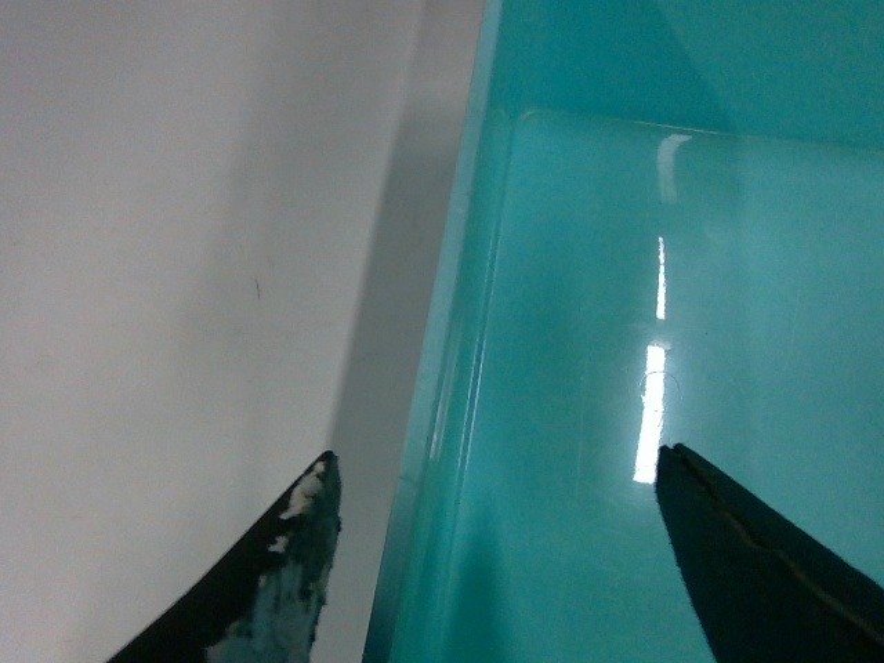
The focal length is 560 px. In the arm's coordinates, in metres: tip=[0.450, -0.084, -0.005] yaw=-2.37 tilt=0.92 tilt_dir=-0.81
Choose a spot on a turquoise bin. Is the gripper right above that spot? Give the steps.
Turquoise bin: pixel (660, 268)
Where the gripper would land: (483, 511)
Gap right in the picture ≈ 0.070 m
Gap up in the picture ≈ 0.085 m
Picture right, in the arm's axes = (cos(yaw), sin(yaw)) = (cos(-2.37), sin(-2.37)) = (-0.717, -0.697)
Picture up, in the arm's axes = (-sin(yaw), cos(yaw)) = (0.697, -0.717)
Move = gap right * picture right + gap up * picture up = 0.070 * (-0.717, -0.697) + 0.085 * (0.697, -0.717) = (0.009, -0.110) m
Goal = tip + move = (0.450, -0.084) + (0.009, -0.110) = (0.459, -0.194) m
Length of the move = sqrt(0.009^2 + (-0.110)^2) = 0.110 m
Lined up (within 0.02 m)? 0.110 >= 0.02, so no
